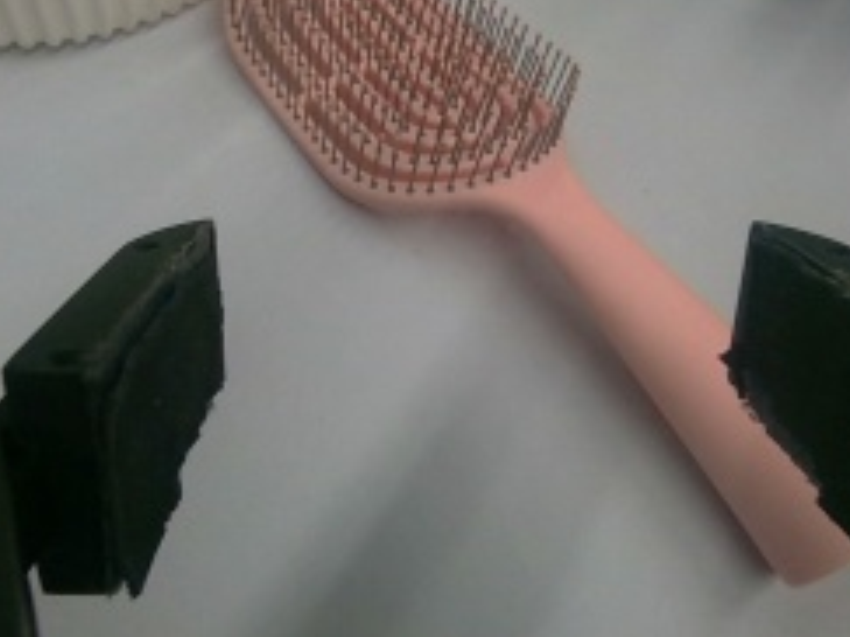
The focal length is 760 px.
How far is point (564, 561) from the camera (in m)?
0.16
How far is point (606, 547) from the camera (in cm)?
16.1
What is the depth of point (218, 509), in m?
0.15
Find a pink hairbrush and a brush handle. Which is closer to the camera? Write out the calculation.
Pink hairbrush: at (414, 89), depth ~ 21.5 cm
Brush handle: at (666, 334), depth ~ 16.6 cm
Depths: 16.6 < 21.5
Closer: brush handle
